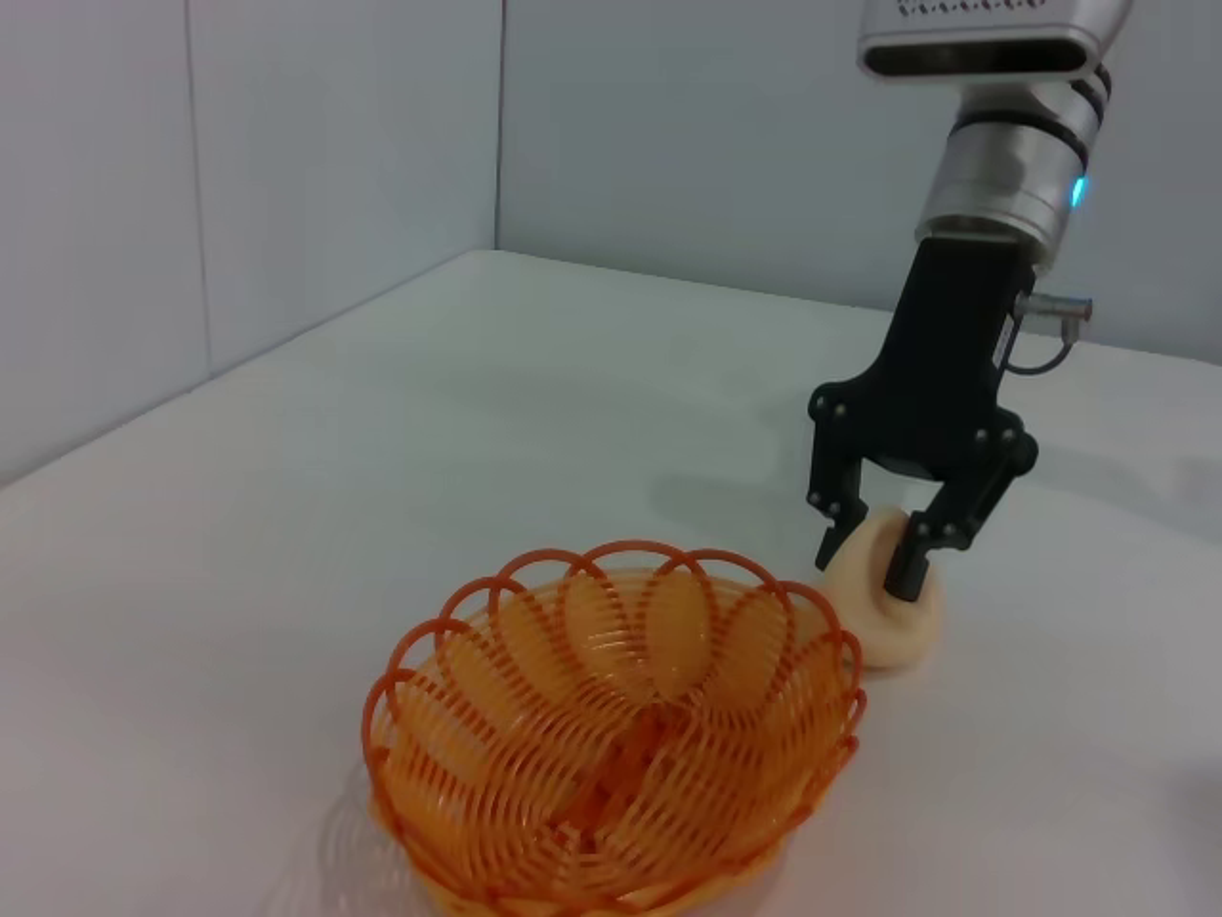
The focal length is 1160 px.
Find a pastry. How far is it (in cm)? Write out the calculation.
Position in the image: (898, 621)
Endpoints: (852, 535), (924, 654)
Span in the image = sqrt((924 - 852)^2 + (654 - 535)^2) = 139 px
Physical span: about 5.8 cm
Distance from the camera = focal length * physical span / span in the image = 1160 * 5.8 / 139 = 48.4 cm
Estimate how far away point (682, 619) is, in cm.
41.9
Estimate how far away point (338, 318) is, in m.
0.80
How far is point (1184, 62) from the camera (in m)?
0.81
